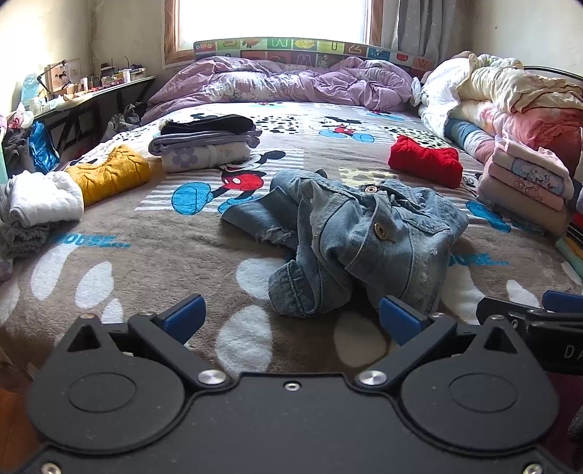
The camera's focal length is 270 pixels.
how much further is point column 280, row 79 than point column 400, row 250 from the cam
A rough figure will do.
roughly 1.2 m
From the camera's point of view, which is nearer: point column 198, row 391 or point column 297, row 32?
point column 198, row 391
the depth at point column 254, row 285? A rough figure will do.
roughly 0.3 m
What's the camera depth reading for point column 227, row 60? A rough figure will do.
roughly 1.5 m
Quick one: depth of point column 220, row 76? A rough figure will do.
roughly 1.4 m
